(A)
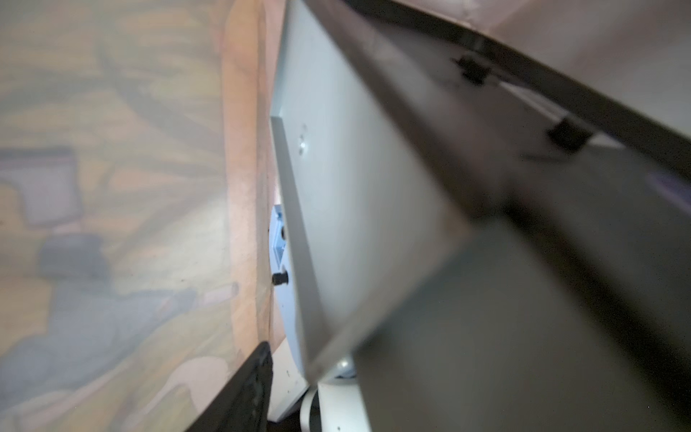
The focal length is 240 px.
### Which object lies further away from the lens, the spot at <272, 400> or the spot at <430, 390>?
The spot at <272, 400> sits farther back.

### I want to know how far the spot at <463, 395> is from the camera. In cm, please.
I'd estimate 4.3 centimeters.

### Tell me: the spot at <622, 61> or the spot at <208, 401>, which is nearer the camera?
The spot at <622, 61> is nearer.

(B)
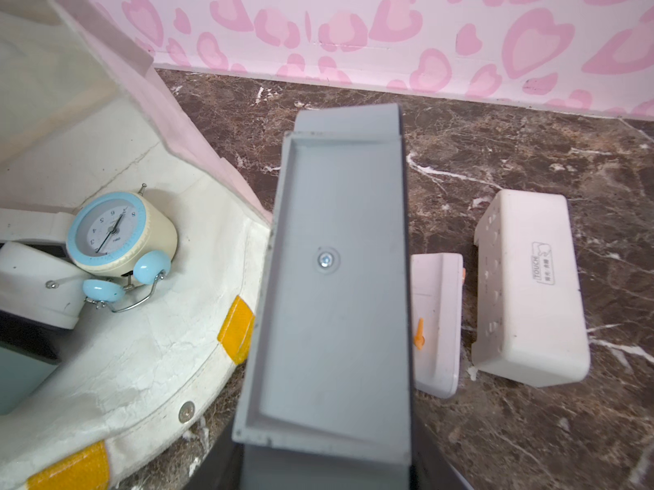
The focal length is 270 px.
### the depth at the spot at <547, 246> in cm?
It's roughly 20.9 centimeters from the lens.

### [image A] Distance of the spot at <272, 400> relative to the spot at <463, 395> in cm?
Just about 17.7 centimeters.

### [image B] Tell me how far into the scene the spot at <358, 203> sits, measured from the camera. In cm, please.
Somewhere near 8.8 centimeters.

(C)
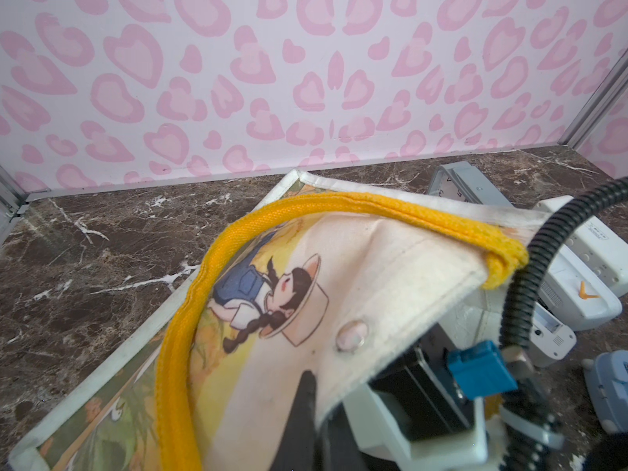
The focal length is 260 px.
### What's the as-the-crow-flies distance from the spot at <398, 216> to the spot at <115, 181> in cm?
roughly 59.0 centimeters

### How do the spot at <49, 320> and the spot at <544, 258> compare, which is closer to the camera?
The spot at <544, 258> sits closer.

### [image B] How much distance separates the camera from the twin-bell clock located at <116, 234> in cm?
Maybe 26.1 centimeters.

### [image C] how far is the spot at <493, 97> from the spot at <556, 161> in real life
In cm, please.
Best guess: 20.4 centimeters.

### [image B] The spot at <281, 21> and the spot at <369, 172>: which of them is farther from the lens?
The spot at <281, 21>, it's more distant.

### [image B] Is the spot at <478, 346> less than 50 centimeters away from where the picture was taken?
yes

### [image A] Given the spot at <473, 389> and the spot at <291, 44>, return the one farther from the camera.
The spot at <291, 44> is more distant.

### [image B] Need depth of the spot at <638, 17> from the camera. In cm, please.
Its depth is about 31.5 centimeters.

